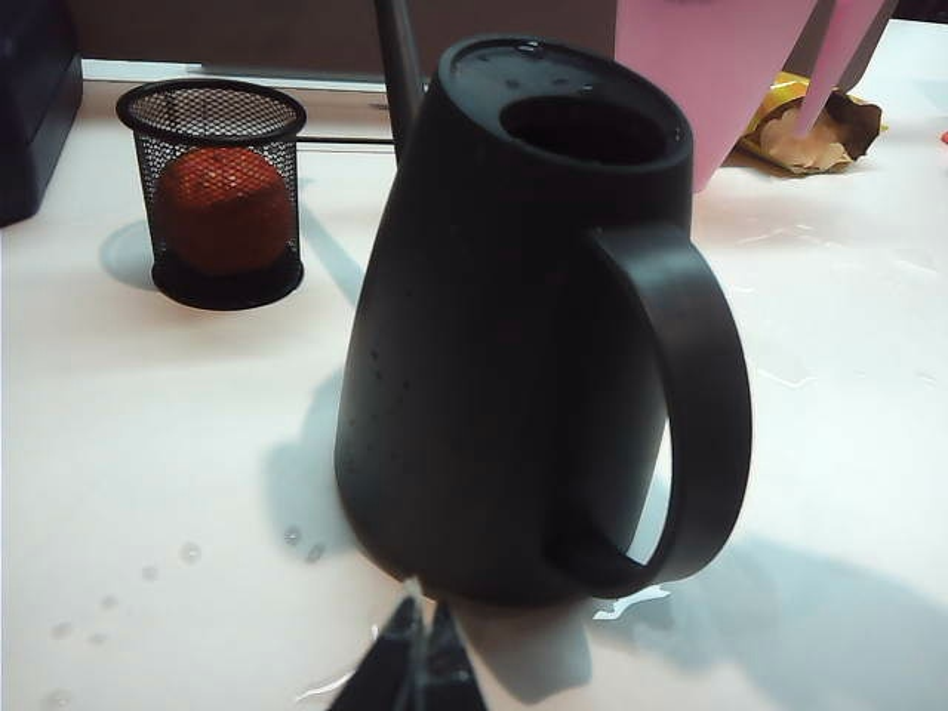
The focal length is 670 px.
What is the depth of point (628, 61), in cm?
54.6
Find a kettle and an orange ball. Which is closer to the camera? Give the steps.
Kettle: at (504, 339), depth ≈ 19.5 cm
Orange ball: at (224, 193), depth ≈ 33.8 cm
Compare the depths: 19.5 < 33.8
Answer: kettle
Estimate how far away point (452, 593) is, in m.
0.250
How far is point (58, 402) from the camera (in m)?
0.302
